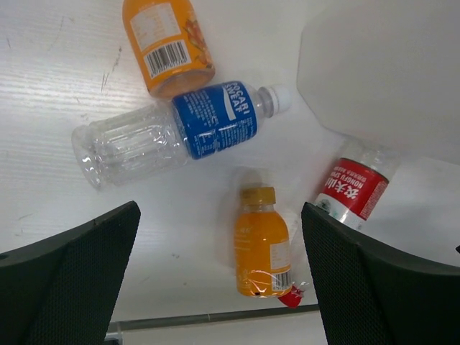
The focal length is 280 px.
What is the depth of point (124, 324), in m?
0.333
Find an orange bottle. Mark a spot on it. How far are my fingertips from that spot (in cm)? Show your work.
Where the fingertips would meet: at (218, 206), depth: about 14.9 cm
Orange bottle: at (262, 255), depth: about 29.4 cm
Ahead = object depth - fingertip depth = 29.4 - 14.9 = 14.5 cm
Right of the fingertips: about 4.0 cm
Down from the fingertips: about 6.7 cm
Distance = sqrt(ahead^2 + right^2 + down^2) = sqrt(14.5^2 + 4.0^2 + 6.7^2) = 16.5 cm
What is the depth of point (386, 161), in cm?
31.9
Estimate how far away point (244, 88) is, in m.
0.264
